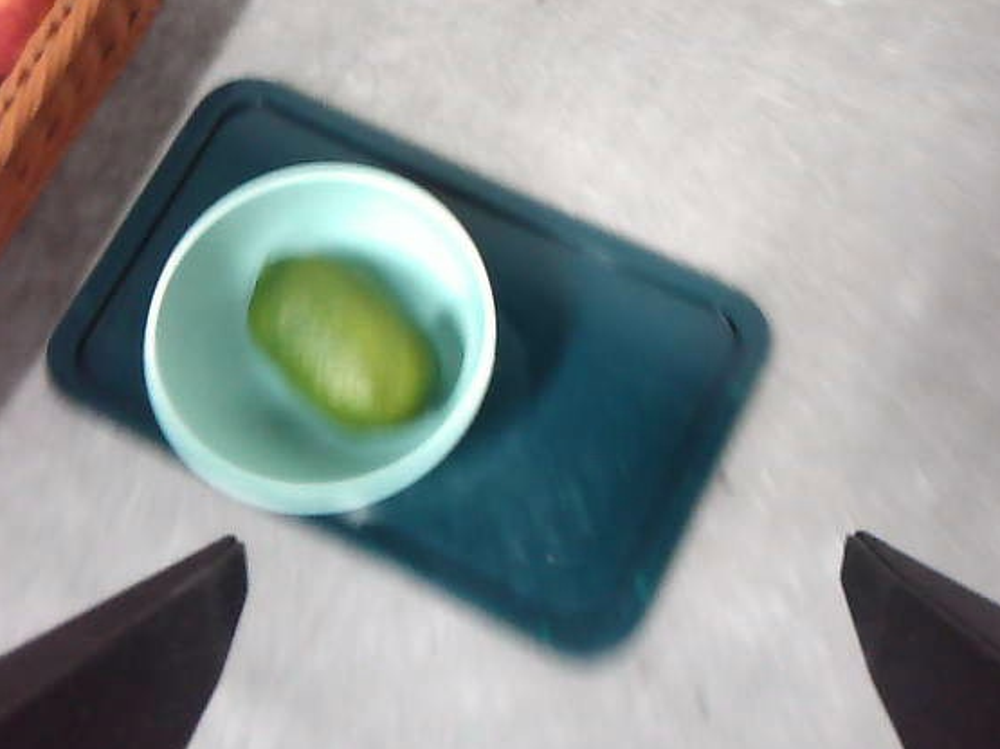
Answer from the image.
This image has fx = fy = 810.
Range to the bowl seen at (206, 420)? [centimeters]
~28.4 cm
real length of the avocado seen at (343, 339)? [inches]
~3.1 in
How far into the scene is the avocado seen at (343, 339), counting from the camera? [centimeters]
~28.1 cm
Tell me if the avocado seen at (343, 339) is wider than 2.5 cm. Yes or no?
yes
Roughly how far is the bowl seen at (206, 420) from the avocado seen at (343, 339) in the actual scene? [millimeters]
~56 mm
